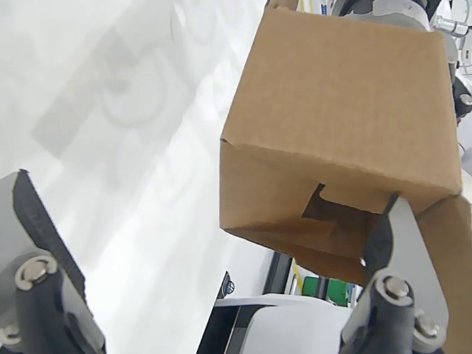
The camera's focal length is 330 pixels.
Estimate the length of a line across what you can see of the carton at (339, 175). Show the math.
Physical size ≈ 8.9 cm
Opposite edges: (220, 194), (459, 157)
Size in pixels = √((459 - 220)² + (194 - 157)²) = 242 px
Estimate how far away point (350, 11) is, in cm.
22.5
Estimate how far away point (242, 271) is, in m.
2.088
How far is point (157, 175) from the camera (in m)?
0.289
